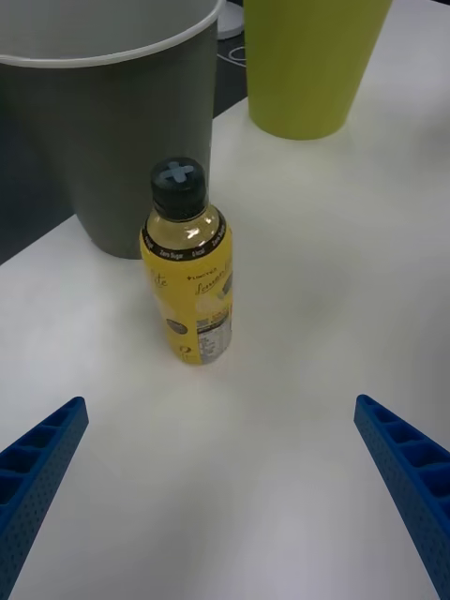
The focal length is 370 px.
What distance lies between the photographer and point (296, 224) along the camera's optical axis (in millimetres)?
459

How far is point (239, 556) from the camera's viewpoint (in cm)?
28.0

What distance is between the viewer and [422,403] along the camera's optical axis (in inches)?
13.33

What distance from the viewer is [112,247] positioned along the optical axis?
41.8 cm

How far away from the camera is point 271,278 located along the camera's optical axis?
0.416 m

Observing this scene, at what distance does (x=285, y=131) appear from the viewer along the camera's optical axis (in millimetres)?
543

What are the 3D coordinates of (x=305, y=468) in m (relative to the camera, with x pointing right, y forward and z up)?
(0.070, 0.312, -0.142)

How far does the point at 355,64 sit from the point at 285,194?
0.186 metres

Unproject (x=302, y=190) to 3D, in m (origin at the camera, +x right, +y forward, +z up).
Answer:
(0.105, 0.491, 0.149)

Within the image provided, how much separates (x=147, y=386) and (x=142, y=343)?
47mm

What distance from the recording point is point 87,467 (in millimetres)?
316

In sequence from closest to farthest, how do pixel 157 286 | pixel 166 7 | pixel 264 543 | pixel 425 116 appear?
pixel 157 286
pixel 264 543
pixel 166 7
pixel 425 116

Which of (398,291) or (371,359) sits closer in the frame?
(371,359)

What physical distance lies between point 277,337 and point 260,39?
0.376 metres

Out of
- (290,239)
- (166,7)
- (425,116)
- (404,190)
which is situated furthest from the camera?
(425,116)

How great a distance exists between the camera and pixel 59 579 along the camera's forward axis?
275 mm

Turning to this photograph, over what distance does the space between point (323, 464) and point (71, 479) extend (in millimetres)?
215

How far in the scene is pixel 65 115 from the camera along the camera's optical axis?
26.1cm

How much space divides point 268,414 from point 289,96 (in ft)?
1.369

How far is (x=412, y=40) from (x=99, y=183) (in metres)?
0.732

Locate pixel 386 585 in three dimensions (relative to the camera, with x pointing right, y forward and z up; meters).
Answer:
(0.120, 0.269, -0.209)

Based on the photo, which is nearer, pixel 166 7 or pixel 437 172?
pixel 166 7
